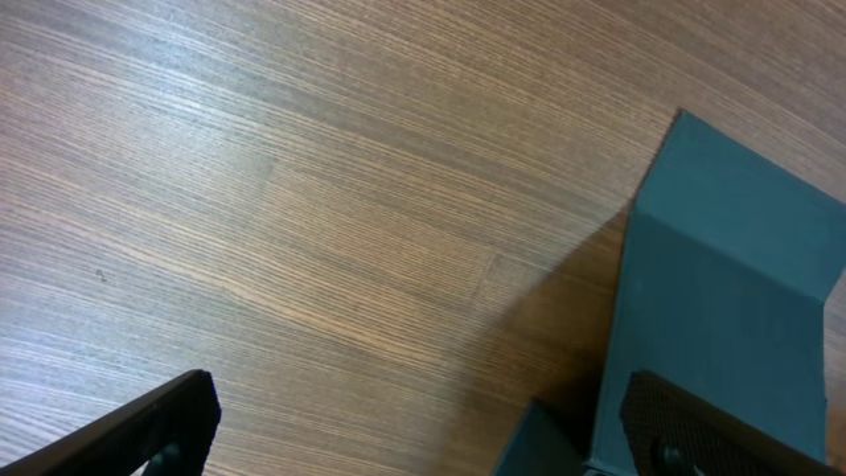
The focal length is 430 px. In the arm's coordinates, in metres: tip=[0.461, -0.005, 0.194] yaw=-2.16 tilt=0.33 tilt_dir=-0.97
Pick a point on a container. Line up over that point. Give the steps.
Container: at (715, 291)
Spot straight below the gripper: (384, 244)
Error right in the picture ≈ 0.246 m
Error up in the picture ≈ -0.035 m
Picture right, in the arm's axes = (cos(yaw), sin(yaw)) = (cos(-2.16), sin(-2.16)) = (-0.556, -0.831)
Picture up, in the arm's axes = (-sin(yaw), cos(yaw)) = (0.831, -0.556)
Move = error right · picture right + error up · picture up = 0.246 · (-0.556, -0.831) + (-0.035) · (0.831, -0.556) = (-0.166, -0.185) m
Target = tip + move = (0.461, -0.005) + (-0.166, -0.185) = (0.295, -0.190) m
Distance to move = √((-0.166)² + (-0.185)²) = 0.249 m
Lined up already (within 0.02 m)? 0.249 ≥ 0.02, so no
